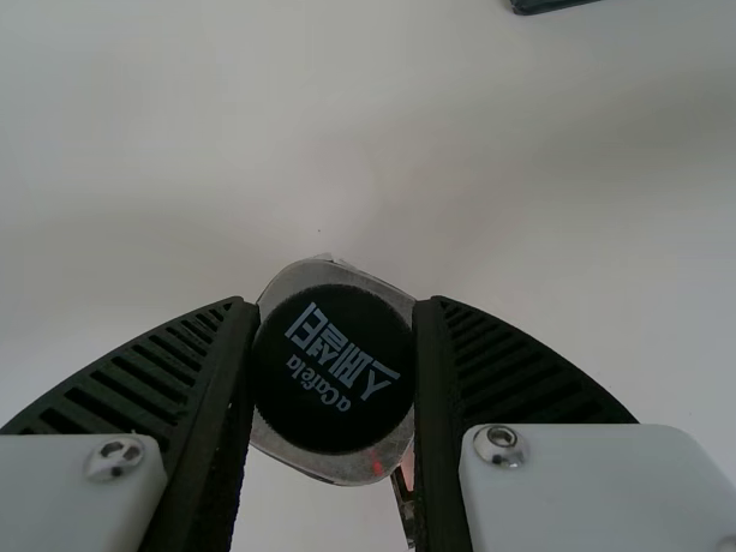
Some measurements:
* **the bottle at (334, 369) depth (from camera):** 10.8 centimeters
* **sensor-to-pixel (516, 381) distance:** 8.9 centimeters
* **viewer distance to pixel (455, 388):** 8.9 centimeters
